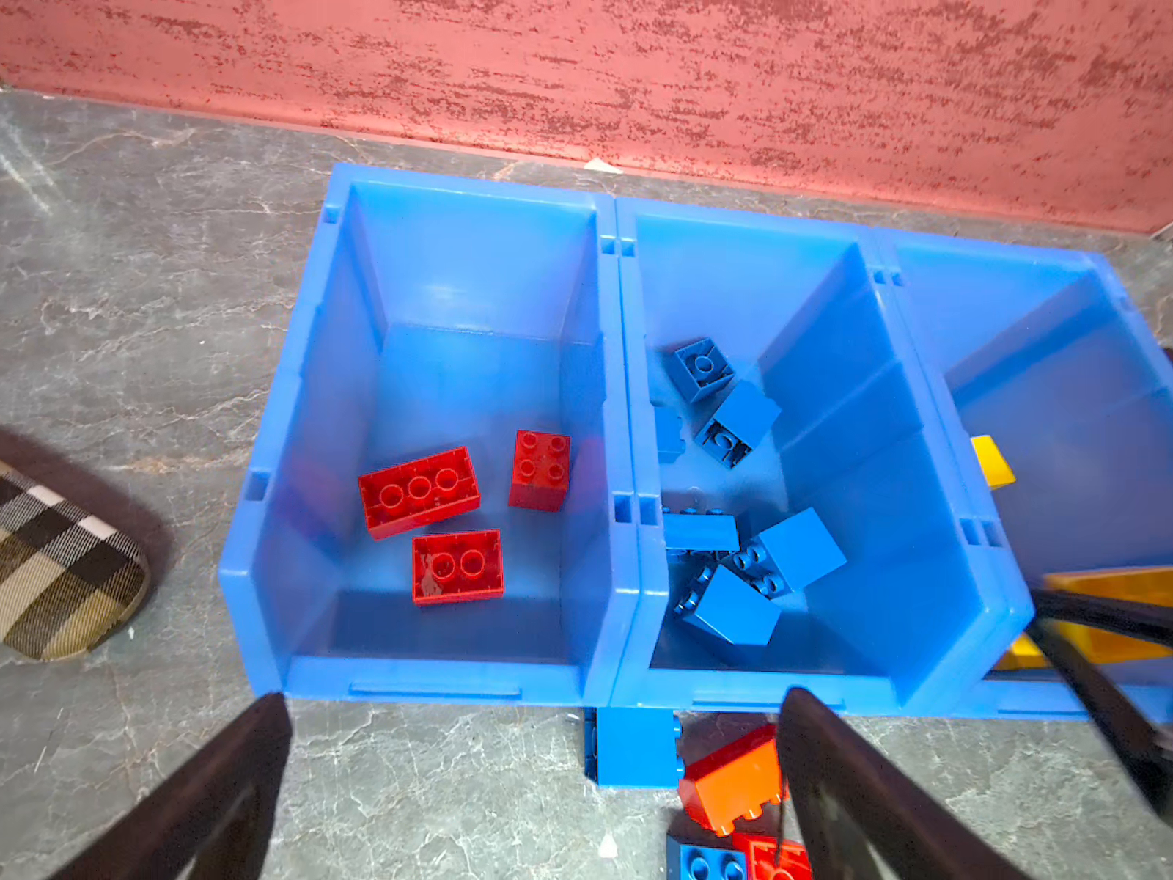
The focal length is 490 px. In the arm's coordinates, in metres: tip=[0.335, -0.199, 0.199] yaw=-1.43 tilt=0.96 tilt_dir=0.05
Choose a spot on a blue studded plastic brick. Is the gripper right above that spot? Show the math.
Blue studded plastic brick: pixel (633, 738)
Spot straight below the gripper: (489, 713)
Error right in the image ≈ 0.067 m
Error up in the image ≈ -0.011 m
Image right, in the arm's axes = (cos(yaw), sin(yaw)) = (cos(-1.43), sin(-1.43)) = (0.140, -0.990)
Image up, in the arm's axes = (-sin(yaw), cos(yaw)) = (0.990, 0.140)
Move = error right · image right + error up · image up = 0.067 · (0.140, -0.990) + (-0.011) · (0.990, 0.140) = (-0.002, -0.068) m
Target = tip + move = (0.335, -0.199) + (-0.002, -0.068) = (0.333, -0.267) m
Length of the move = √((-0.002)² + (-0.068)²) = 0.068 m
Lined up (within 0.02 m)? 0.068 ≥ 0.02, so no
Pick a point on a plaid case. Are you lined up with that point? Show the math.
Plaid case: pixel (27, 566)
Spot straight below the gripper: (489, 713)
Error right in the image ≈ -0.223 m
Error up in the image ≈ 0.059 m
Image right, in the arm's axes = (cos(yaw), sin(yaw)) = (cos(-1.43), sin(-1.43)) = (0.140, -0.990)
Image up, in the arm's axes = (-sin(yaw), cos(yaw)) = (0.990, 0.140)
Move = error right · image right + error up · image up = -0.223 · (0.140, -0.990) + 0.059 · (0.990, 0.140) = (0.027, 0.229) m
Target = tip + move = (0.335, -0.199) + (0.027, 0.229) = (0.362, 0.030) m
Length of the move = √(0.027² + 0.229²) = 0.231 m
Lined up (within 0.02 m)? 0.231 ≥ 0.02, so no
